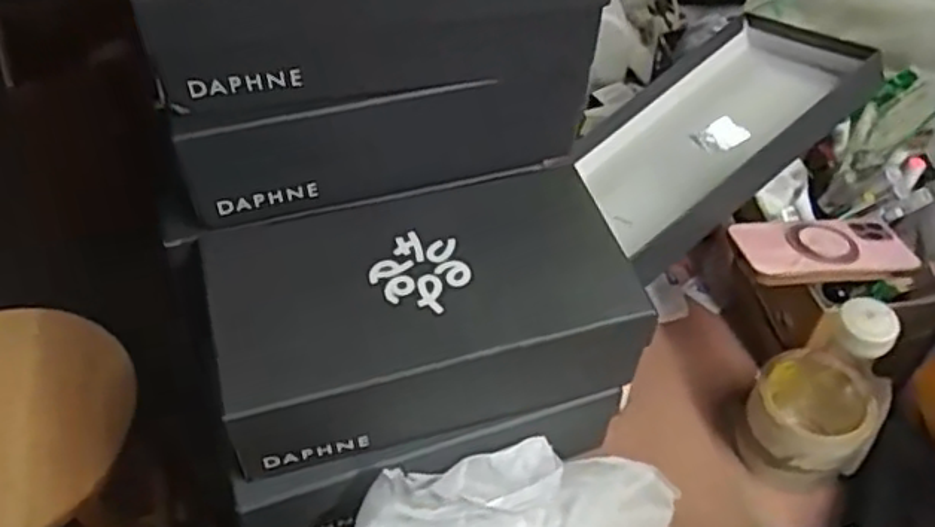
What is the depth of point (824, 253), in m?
0.692
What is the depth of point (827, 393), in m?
0.596
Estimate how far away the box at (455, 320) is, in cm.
62.7
